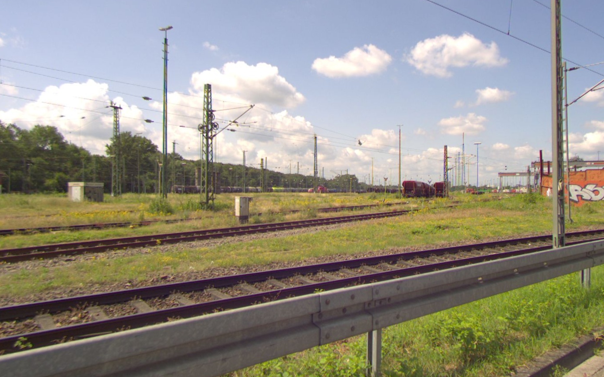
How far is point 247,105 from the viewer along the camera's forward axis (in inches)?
1167

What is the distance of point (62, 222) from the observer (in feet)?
70.4

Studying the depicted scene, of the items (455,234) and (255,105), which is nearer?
(455,234)

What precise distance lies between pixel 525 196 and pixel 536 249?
34.6 meters

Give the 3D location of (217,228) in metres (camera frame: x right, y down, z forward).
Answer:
(-3.45, 1.59, 18.12)

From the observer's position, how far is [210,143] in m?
31.9

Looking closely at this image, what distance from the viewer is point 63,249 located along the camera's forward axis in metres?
13.0

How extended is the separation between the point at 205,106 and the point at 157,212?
8.31m

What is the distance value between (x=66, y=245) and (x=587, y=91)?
22143mm

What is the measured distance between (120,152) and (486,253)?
55.5 meters

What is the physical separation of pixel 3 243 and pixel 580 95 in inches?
943

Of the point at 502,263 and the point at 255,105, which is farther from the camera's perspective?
the point at 255,105

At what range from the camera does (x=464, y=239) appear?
565 inches

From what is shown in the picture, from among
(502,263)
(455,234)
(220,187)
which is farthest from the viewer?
(220,187)

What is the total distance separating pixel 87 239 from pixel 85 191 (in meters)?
39.5

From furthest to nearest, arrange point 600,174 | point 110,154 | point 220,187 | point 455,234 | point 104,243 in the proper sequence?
1. point 110,154
2. point 600,174
3. point 220,187
4. point 455,234
5. point 104,243

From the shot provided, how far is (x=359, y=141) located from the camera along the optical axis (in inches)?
1651

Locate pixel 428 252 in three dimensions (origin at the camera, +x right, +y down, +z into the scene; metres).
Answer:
(3.32, 1.60, 11.47)

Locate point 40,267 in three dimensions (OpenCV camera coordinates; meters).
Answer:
(-5.96, 1.73, 10.05)

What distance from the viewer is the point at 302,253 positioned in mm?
11156

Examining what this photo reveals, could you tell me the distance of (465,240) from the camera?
1414 cm

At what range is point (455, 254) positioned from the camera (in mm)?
11741
